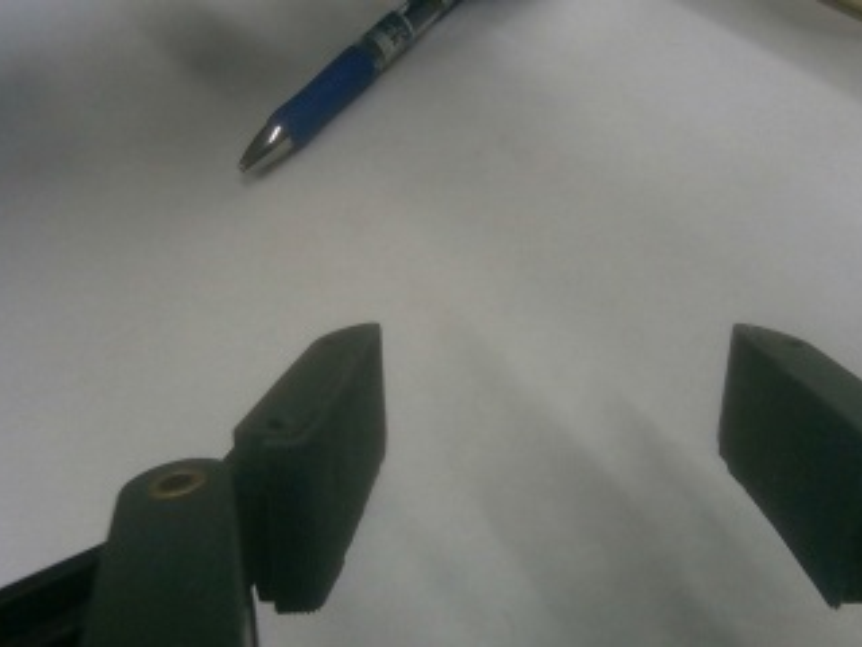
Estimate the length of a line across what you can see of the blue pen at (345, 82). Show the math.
Actual size ≈ 1.3 cm
Opposite edges: (329, 65), (358, 96)
Size in the image = √((358 - 329)² + (96 - 65)²) = 42 px
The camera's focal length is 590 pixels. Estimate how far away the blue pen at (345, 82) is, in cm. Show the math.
Depth = focal length × actual size / size in the image = 590 × 1.3 / 42 = 18.3 cm
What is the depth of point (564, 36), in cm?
19.9
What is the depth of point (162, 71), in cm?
20.5
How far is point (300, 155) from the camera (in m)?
0.18
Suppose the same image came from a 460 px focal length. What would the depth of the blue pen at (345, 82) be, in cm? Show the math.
Depth = focal length × actual size / size in the image = 460 × 1.3 / 42 = 14.2 cm
